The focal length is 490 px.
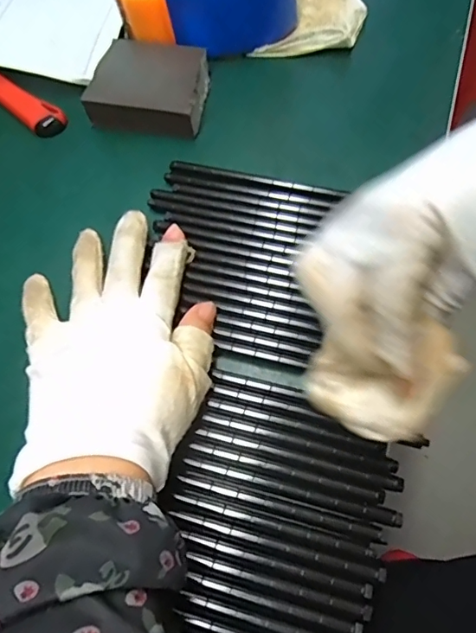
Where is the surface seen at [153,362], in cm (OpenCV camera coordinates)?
(-4.1, 2.3, 24.8)

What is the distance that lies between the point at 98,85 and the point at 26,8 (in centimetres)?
13.5

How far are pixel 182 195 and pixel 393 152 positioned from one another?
15.0 cm

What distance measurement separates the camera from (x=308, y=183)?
0.327 m

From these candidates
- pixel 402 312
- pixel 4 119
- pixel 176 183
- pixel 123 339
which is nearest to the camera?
pixel 402 312

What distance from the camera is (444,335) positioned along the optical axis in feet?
0.674

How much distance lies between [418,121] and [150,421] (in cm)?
28.4

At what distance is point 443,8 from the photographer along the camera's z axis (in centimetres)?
40.2

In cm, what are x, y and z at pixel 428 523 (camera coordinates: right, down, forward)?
(35.7, 38.6, 92.5)

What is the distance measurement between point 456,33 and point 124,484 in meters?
0.417

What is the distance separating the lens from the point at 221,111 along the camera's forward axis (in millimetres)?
366

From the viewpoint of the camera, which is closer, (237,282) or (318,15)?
(237,282)

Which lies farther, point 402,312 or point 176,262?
point 176,262

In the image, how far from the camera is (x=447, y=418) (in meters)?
0.982

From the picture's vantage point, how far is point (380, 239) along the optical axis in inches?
7.49

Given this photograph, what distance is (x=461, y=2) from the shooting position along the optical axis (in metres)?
0.402

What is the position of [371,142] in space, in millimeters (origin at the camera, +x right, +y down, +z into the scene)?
(96, -125, 344)

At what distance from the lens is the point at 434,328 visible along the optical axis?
204 millimetres

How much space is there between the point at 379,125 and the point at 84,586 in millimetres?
331

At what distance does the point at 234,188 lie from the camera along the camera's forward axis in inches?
12.94

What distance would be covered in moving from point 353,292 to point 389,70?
26.1cm

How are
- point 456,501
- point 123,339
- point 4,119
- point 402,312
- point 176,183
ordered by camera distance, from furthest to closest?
point 456,501 > point 4,119 > point 176,183 > point 123,339 > point 402,312

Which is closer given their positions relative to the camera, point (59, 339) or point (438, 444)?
point (59, 339)
